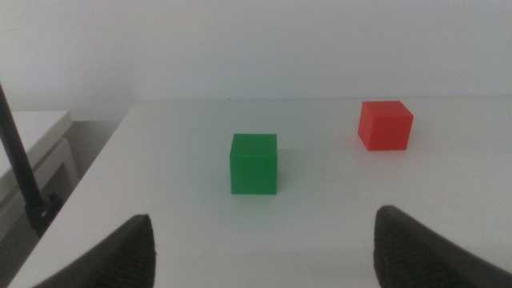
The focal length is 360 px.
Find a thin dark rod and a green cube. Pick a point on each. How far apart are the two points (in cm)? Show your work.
Thin dark rod: at (17, 152), depth ≈ 37.6 cm
Green cube: at (255, 163), depth ≈ 38.6 cm
Difference in the image plane ≈ 24.7 cm
Depth difference = 38.6 − 37.6 = 1.0 cm
Total distance = √(difference in the image plane² + depth difference²) = √(24.7² + 1.0²) = 24.7 cm
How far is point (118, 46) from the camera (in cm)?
59.7
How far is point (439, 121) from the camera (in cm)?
55.9
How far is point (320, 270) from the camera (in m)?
0.315
